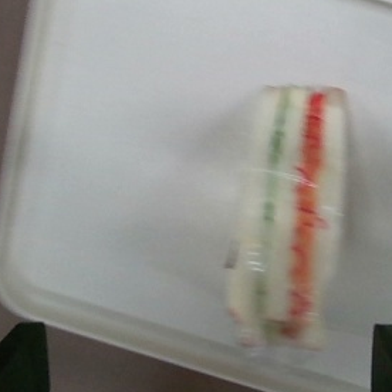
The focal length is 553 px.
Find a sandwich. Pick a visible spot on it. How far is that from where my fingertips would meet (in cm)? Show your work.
Where the fingertips would meet: pixel (214, 331), depth ≈ 16.3 cm
Sandwich: pixel (290, 219), depth ≈ 29.5 cm
Forward = object depth - fingertip depth = 29.5 - 16.3 = 13.2 cm
Right of the fingertips ≈ 3.1 cm
Down from the fingertips ≈ -1.8 cm
Total distance = √(forward² + right² + down²) = √(13.2² + 3.1² + (-1.8)²) = 13.7 cm
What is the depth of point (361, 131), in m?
0.332
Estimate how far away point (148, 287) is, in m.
0.371
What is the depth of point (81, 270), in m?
0.373
